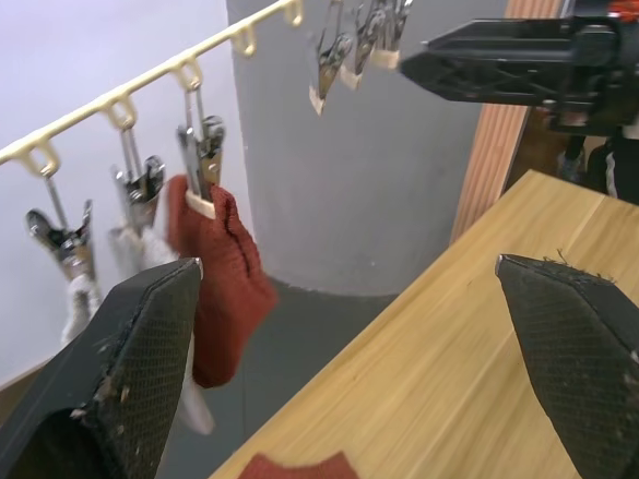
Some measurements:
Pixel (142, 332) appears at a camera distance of 6.9 centimetres.
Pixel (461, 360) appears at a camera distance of 34.1 centimetres.
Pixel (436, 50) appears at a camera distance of 18.4 centimetres.
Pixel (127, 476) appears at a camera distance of 6.4 centimetres.
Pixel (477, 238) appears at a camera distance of 45.9 centimetres.
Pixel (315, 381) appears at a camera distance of 33.0 centimetres.
